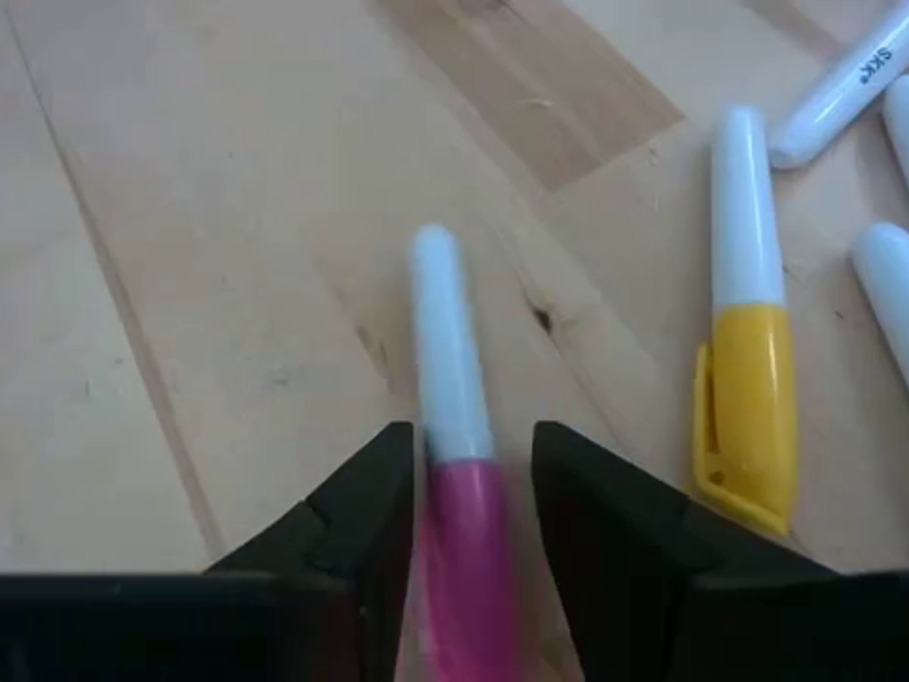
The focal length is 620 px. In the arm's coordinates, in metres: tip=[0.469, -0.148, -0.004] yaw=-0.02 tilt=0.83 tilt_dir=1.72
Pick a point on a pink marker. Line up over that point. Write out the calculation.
Pink marker: at (466, 550)
Going straight down, the gripper lands at: (479, 453)
Gap right in the image: about -0.003 m
Gap up in the image: about -0.017 m
Image right, in the arm's axes = (cos(yaw), sin(yaw)) = (cos(-0.02), sin(-0.02)) = (1.000, -0.020)
Image up, in the arm's axes = (-sin(yaw), cos(yaw)) = (0.020, 1.000)
Move = gap right * image right + gap up * image up = -0.003 * (1.000, -0.020) + (-0.017) * (0.020, 1.000) = (-0.003, -0.017) m
Target = tip + move = (0.469, -0.148) + (-0.003, -0.017) = (0.466, -0.165) m
Distance to move = sqrt((-0.003)^2 + (-0.017)^2) = 0.017 m
Lined up to begin with (within 0.02 m)? 0.017 < 0.02, so yes
